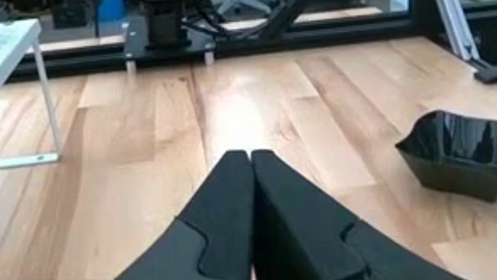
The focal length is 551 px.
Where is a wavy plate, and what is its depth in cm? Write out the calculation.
Position in the image: (468, 148)
Edge pixels: (457, 193), (474, 116)
Span in pixels = sqrt((474 - 457)^2 + (193 - 116)^2) = 79 px
Actual span ≈ 6.0 cm
Distance from the camera = focal length * actual span / span in pixels = 551 * 6.0 / 79 = 41.8 cm
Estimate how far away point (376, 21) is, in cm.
79.2
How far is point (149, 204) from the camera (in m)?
0.438
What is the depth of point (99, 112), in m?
0.620
